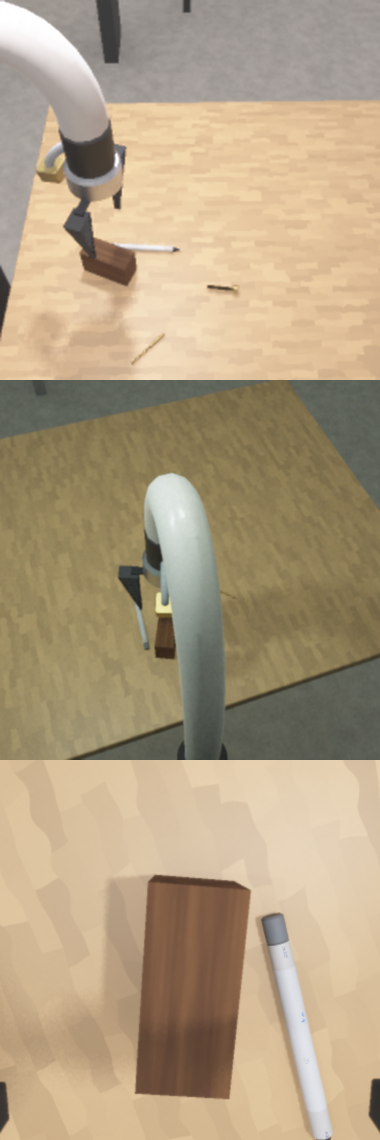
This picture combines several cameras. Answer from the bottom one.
What is the distance between the block near (191, 985) and the pen near (298, 1028), measured point to point? -> 7.7 centimeters
Compare the block near (191, 985) with the pen near (298, 1028): which one is closer to the camera? -> the block
Need depth of the spot at (254, 962) from the camera. -> 23.9 centimeters
between the spot at (303, 1035) and the spot at (206, 887) which is further from camera -> the spot at (303, 1035)
